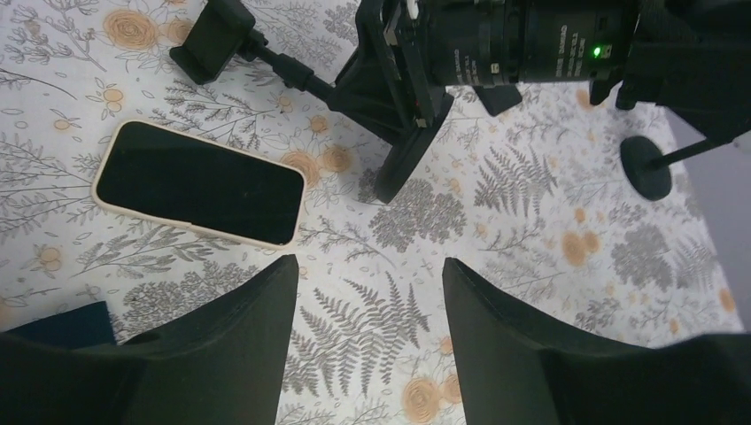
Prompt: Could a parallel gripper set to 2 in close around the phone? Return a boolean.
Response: false

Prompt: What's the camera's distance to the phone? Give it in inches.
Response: 11.7 in

